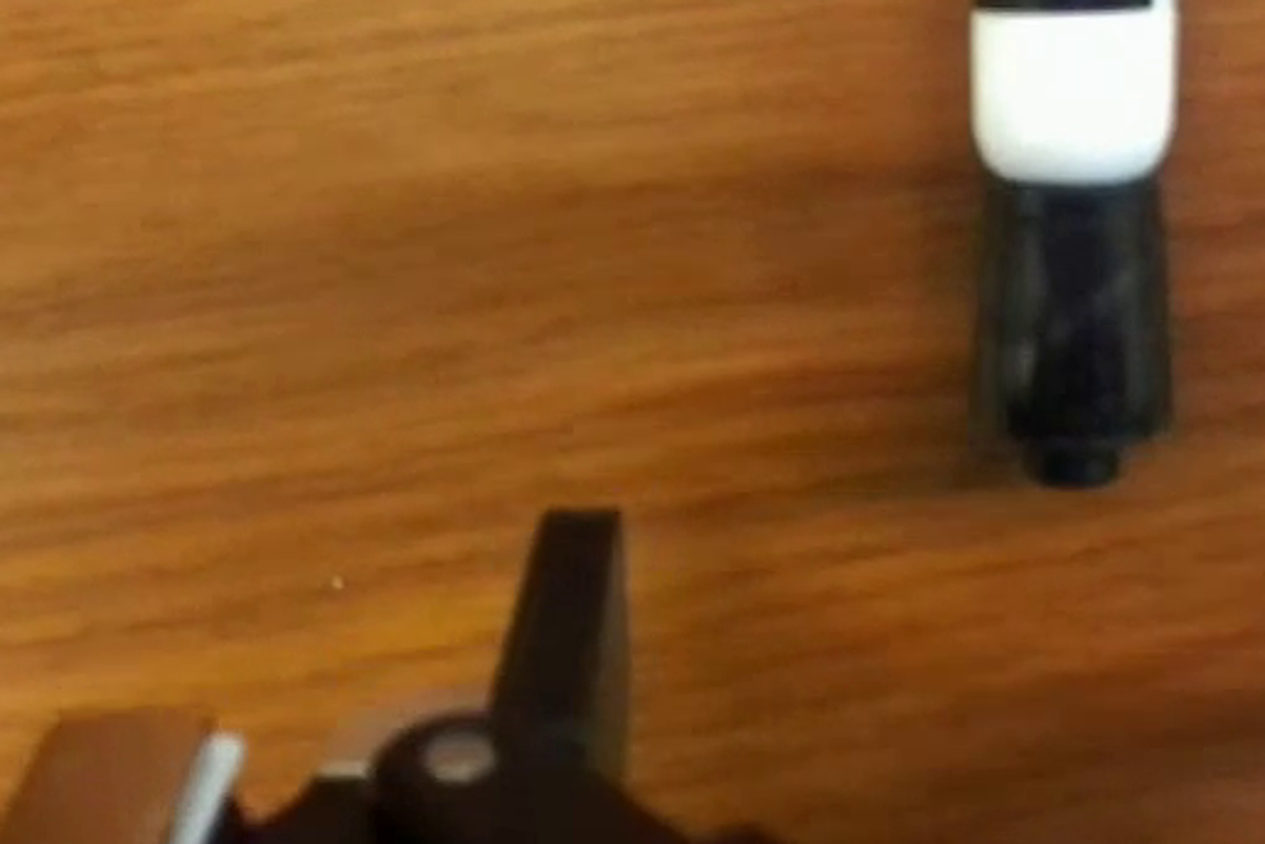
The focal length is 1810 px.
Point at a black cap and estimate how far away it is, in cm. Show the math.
Position in the image: (1076, 264)
Endpoints: (978, 330), (1170, 330)
Apparent size = 1170 - 978 = 192 px
Real size ≈ 1.8 cm
Distance = focal length · real size / apparent size = 1810 · 1.8 / 192 = 17.0 cm
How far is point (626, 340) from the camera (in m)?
0.182
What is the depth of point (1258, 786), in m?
0.190
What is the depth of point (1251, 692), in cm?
18.8
